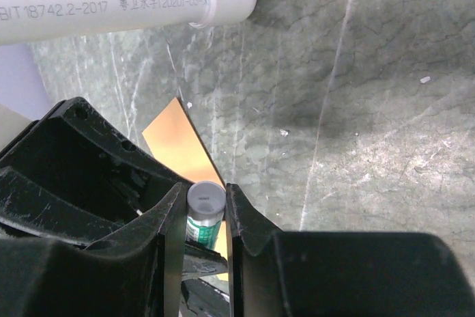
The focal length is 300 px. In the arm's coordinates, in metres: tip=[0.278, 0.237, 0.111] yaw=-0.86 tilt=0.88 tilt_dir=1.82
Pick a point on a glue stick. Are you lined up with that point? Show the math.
Glue stick: at (205, 208)
Where the gripper would land if lowered vertically: (208, 188)
Gap right in the image ≈ 0.005 m
Gap up in the image ≈ -0.005 m
Image right, in the arm's axes = (cos(yaw), sin(yaw)) = (cos(-0.86), sin(-0.86)) = (0.652, -0.758)
Image up, in the arm's axes = (-sin(yaw), cos(yaw)) = (0.758, 0.652)
Move = gap right * image right + gap up * image up = 0.005 * (0.652, -0.758) + (-0.005) * (0.758, 0.652) = (-0.001, -0.007) m
Goal = tip + move = (0.278, 0.237) + (-0.001, -0.007) = (0.277, 0.230) m
Distance to move = sqrt((-0.001)^2 + (-0.007)^2) = 0.007 m
Lined up (within 0.02 m)? 0.007 < 0.02, so yes
